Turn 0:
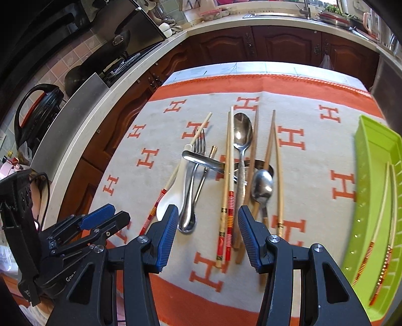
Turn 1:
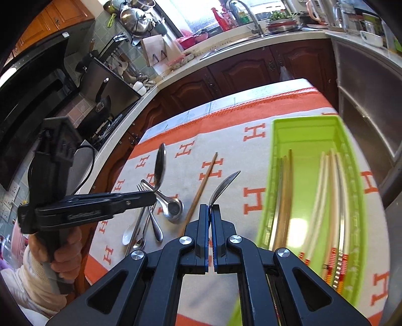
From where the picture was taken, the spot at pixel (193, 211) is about 254 millimeters away.
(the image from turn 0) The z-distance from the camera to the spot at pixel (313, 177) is 180 millimeters.
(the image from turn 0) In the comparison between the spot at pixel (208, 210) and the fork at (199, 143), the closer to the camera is the spot at pixel (208, 210).
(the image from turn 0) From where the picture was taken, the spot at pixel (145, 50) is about 567 millimeters away.
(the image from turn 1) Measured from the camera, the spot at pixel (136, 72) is 911 millimeters away.
